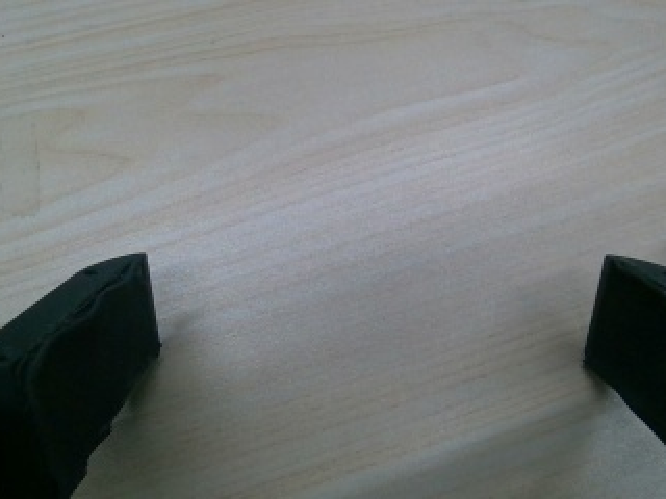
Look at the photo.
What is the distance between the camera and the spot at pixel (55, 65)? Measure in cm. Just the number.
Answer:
13.6
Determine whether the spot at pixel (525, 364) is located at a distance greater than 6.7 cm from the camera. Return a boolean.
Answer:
True
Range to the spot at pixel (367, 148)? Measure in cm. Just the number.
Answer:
12.1
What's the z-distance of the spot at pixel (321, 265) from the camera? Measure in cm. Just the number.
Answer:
10.6
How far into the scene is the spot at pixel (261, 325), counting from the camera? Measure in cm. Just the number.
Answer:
9.9
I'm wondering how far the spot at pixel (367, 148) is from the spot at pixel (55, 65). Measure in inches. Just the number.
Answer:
3.9
